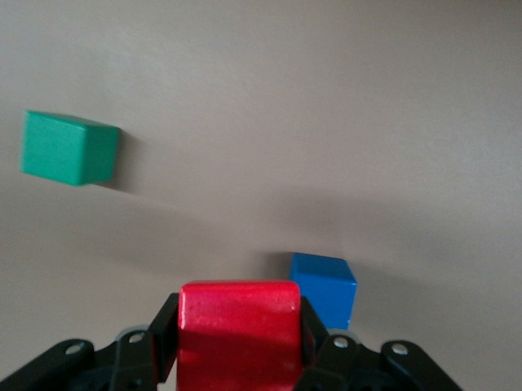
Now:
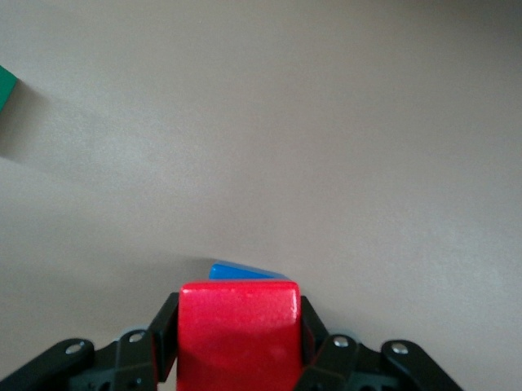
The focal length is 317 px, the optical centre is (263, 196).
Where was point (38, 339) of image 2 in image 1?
hidden
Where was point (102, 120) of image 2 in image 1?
[190, 155]
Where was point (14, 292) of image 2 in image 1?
[158, 282]
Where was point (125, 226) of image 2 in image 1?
[222, 234]
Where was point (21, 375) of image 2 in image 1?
on the gripper
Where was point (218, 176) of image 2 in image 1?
[287, 190]
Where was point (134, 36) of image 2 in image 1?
[201, 75]
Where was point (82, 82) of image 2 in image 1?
[169, 124]
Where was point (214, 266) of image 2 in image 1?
[295, 272]
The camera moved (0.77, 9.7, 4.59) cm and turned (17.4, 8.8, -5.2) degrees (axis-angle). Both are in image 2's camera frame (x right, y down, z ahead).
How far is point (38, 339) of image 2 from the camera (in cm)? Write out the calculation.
Same point in image 1: hidden, so can't triangulate
Depth by eye ~ 20.8 cm
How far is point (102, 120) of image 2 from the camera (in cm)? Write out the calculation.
Same point in image 1: (190, 155)
Lens distortion: small
Corrected for the turn = (190, 155) rotated by (-17.4, -8.8, 5.2) degrees = (136, 243)
Shift in y = 243 - 120 = 123 px
Pixels from centre = 243 - 196 = 47 px
Depth = (focal length * move down - pixels from centre * move ahead) / shift = (317 * 9.7 - 47 * 4.59) / 123 = (3074.9 - 215.73) / 123 = 2859.17 / 123 = 23.2 cm
